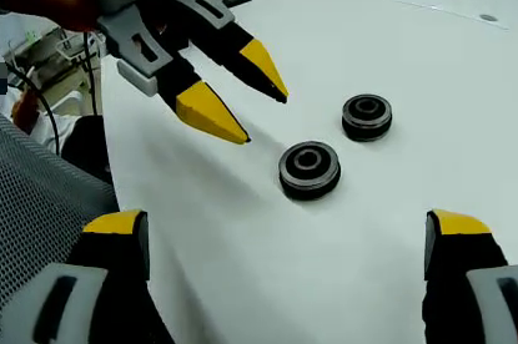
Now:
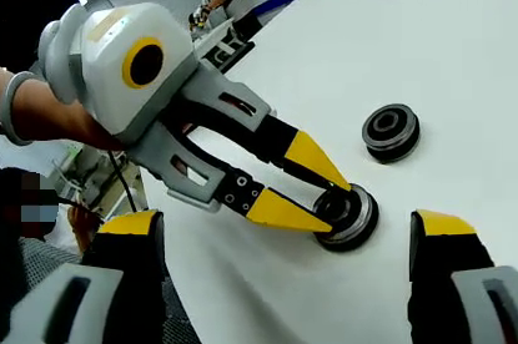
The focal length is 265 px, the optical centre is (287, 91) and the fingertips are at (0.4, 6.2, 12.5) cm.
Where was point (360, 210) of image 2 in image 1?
[327, 168]
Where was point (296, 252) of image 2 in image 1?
[249, 183]
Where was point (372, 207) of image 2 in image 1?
[337, 170]
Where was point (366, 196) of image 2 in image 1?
[335, 159]
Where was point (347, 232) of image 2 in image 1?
[308, 182]
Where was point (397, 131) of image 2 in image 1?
[374, 116]
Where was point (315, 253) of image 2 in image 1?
[269, 191]
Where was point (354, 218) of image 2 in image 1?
[320, 173]
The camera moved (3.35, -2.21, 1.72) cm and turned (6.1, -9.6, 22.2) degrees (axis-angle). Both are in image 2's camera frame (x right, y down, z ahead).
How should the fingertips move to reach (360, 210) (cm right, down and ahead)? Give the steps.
Match in image 1: (327, 168)
Lens distortion: significant, but it mostly cancels in the depth
Corrected for the turn = (327, 168) rotated by (-6.1, 9.6, -22.2) degrees = (410, 172)
Parallax in x = 410 - 360 = 50 px
Pixels from centre = 410 - 287 = 123 px
Depth = (focal length × move right - pixels from centre × move ahead) / parallax = (265 × 3.35 - 123 × 1.72) / 50 = (887.75 - 211.56) / 50 = 676.19 / 50 = 13.5 cm
Right of the camera ≈ 4.1 cm
Down from the camera ≈ 6.7 cm
From the fingertips = (right, down, depth) - fingertips = (4.1, 6.7, 13.5) - (0.4, 6.2, 12.5) = (3.7, 0.5, 1.0) cm
Between the fingers? maybe
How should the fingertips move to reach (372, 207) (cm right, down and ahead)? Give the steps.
Match in image 1: (337, 170)
Lens distortion: too large to triangulate
Estimated depth ≈ 13.9 cm
Right of the camera ≈ 5.0 cm
Down from the camera ≈ 6.8 cm
From the fingertips = (right, down, depth) - fingertips = (5.0, 6.8, 13.9) - (0.4, 6.2, 12.5) = (4.6, 0.6, 1.4) cm
Between the fingers? maybe
